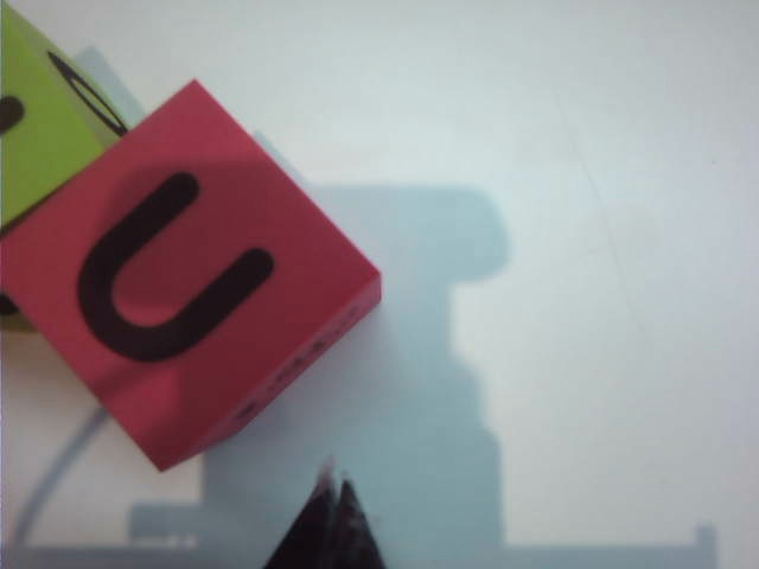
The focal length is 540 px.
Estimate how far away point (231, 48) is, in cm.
15.1
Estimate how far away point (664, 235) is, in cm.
14.5
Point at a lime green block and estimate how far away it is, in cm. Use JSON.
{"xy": [69, 123], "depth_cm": 9.5}
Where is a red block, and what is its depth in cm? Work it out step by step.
Location: (180, 272)
Edge pixels: (76, 372), (294, 183)
Apparent size = √((294 - 76)² + (372 - 183)²) = 289 px
True size ≈ 4.8 cm
Depth = focal length · true size / apparent size = 540 · 4.8 / 289 = 9.0 cm
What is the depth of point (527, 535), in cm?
13.4
